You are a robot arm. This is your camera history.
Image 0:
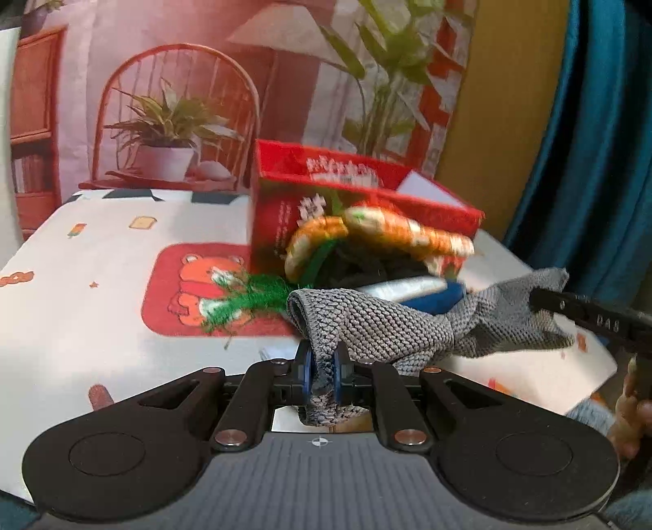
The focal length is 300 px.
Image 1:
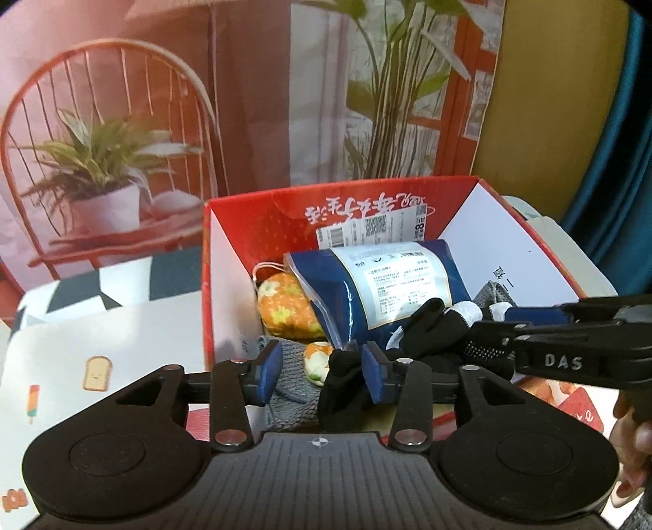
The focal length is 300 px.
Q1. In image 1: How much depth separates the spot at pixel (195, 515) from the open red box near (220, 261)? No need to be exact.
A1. 0.20 m.

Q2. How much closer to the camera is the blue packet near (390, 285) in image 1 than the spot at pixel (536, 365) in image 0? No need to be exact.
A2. 0.06 m.

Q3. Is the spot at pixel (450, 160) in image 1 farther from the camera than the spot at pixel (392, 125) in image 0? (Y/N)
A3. N.

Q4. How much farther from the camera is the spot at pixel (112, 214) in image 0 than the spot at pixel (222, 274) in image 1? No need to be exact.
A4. 0.18 m.

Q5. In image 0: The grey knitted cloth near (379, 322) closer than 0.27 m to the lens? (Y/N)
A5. Y.

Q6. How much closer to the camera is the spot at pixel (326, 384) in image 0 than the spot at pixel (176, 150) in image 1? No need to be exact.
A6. 0.26 m.

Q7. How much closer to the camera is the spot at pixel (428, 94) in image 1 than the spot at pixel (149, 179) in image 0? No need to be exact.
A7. 0.19 m.

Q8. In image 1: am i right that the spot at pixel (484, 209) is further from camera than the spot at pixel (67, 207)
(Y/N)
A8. N.

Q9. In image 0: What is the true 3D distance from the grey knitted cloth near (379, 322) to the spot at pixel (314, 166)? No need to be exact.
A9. 0.42 m.

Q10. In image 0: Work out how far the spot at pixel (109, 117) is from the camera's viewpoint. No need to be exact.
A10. 0.51 m.

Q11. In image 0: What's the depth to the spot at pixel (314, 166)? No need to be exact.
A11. 0.51 m.

